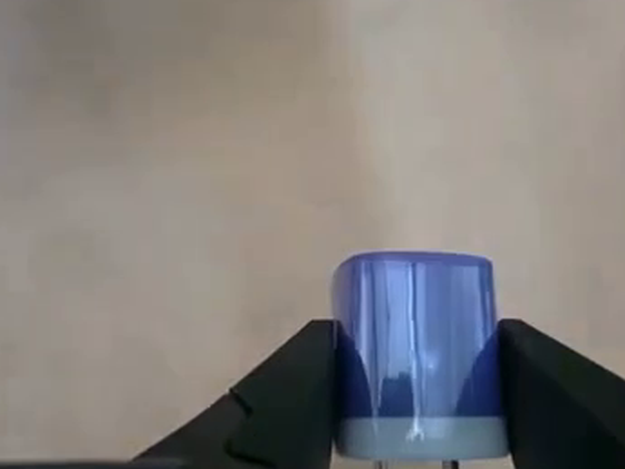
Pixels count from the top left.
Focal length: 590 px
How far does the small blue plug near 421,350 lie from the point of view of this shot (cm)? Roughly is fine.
10 centimetres.
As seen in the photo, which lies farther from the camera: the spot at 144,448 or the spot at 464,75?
The spot at 464,75.
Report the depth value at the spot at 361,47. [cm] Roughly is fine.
19 centimetres.
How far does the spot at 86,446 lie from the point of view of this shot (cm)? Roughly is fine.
15 centimetres.
